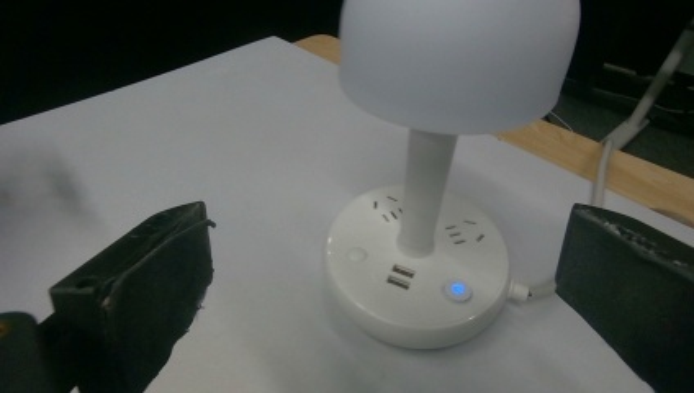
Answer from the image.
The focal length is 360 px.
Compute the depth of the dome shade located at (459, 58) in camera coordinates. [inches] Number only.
4.3
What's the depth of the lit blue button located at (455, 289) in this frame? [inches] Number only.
7.9
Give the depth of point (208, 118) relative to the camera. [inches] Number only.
15.7
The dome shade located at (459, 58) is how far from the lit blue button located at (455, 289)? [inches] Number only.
5.3
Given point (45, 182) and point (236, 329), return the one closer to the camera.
point (236, 329)
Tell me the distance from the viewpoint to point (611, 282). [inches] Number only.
2.9
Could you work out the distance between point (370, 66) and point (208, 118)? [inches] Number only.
12.7
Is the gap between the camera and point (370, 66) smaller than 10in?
yes
